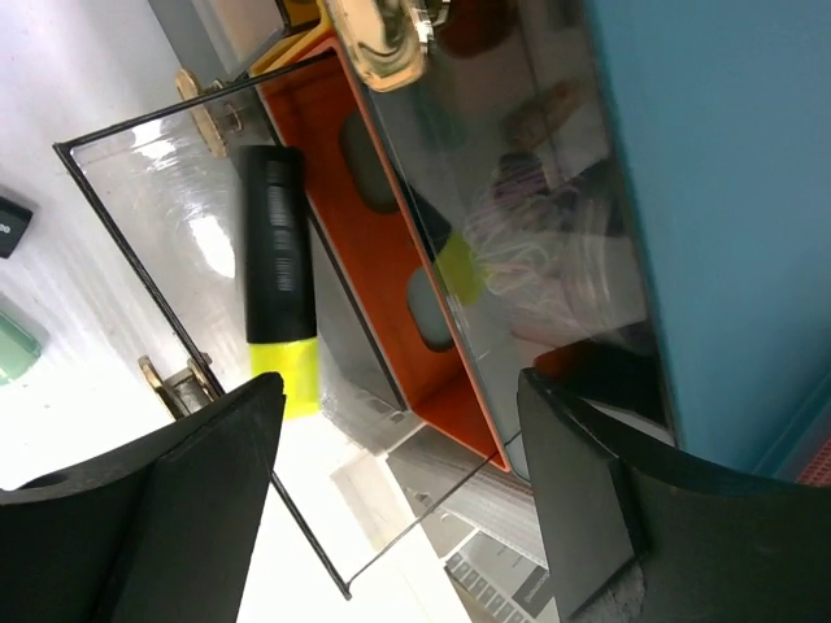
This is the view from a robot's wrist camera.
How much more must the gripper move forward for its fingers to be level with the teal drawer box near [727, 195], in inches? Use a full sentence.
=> The remaining forward travel before the fingers are even with the teal drawer box near [727, 195] is 0.4 in.
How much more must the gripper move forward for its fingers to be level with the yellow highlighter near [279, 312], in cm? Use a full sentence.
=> Along where the gripper points, the separation between its tips and the yellow highlighter near [279, 312] is 4.3 cm.
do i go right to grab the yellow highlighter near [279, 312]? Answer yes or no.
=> no
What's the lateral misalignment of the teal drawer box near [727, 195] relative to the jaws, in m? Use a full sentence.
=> Centering the tool tip on the teal drawer box near [727, 195] calls for a sideways translation of 0.073 m right.
